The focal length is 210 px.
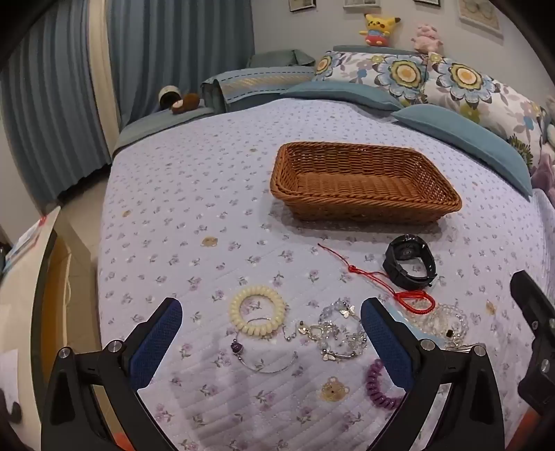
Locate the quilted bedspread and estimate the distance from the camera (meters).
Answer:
(194, 194), 0.369 meters

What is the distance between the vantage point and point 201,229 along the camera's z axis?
0.967 feet

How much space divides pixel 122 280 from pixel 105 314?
0.054m

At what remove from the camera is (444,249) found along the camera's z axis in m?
0.236

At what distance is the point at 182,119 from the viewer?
1.073 m

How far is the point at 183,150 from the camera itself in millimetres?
561

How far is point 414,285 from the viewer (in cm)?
19.5

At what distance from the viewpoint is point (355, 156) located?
36.6 cm

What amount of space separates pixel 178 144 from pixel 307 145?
47.9cm

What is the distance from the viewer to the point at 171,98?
60.97 inches

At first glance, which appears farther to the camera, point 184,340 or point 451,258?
point 451,258

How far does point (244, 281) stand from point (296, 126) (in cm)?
60.7

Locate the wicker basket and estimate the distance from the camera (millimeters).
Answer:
(364, 184), 337 millimeters

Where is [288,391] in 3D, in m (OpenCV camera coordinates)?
(0.013, 0.126, 0.143)

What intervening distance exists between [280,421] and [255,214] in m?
0.265

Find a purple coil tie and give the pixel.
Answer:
(375, 388)

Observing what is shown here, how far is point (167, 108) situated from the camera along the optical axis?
5.134 feet

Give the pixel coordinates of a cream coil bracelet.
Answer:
(257, 309)

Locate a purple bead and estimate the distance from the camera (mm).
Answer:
[236,347], 171 mm

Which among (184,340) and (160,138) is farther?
(160,138)

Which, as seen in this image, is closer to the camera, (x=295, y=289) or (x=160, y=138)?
(x=295, y=289)

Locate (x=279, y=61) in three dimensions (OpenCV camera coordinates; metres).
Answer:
(0.053, -1.552, 1.423)
